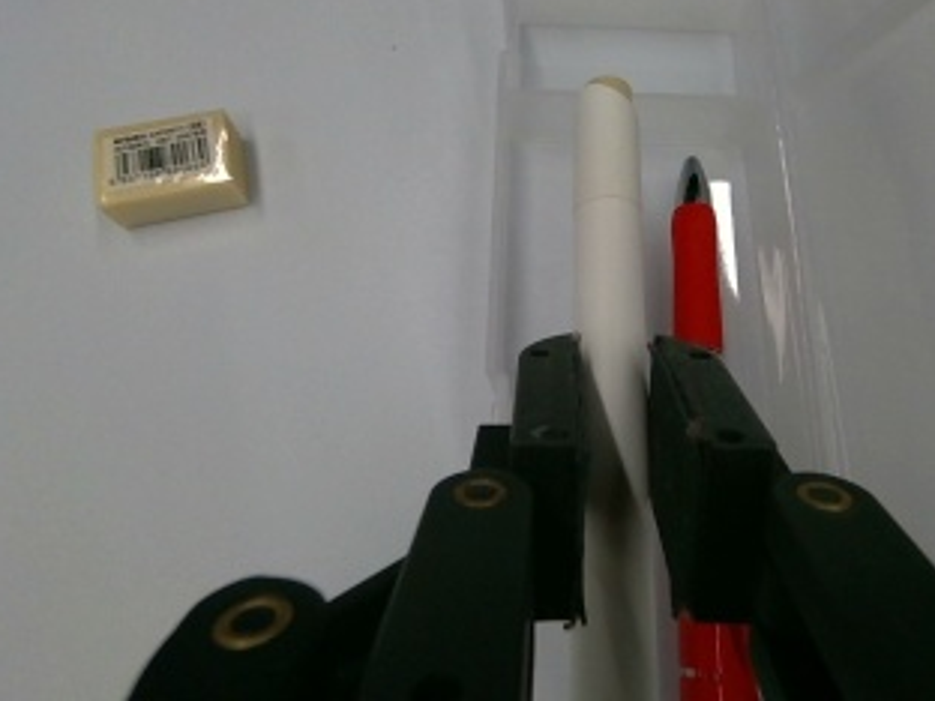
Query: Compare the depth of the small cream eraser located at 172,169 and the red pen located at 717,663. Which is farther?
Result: The small cream eraser.
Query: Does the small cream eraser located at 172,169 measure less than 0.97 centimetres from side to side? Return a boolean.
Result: False
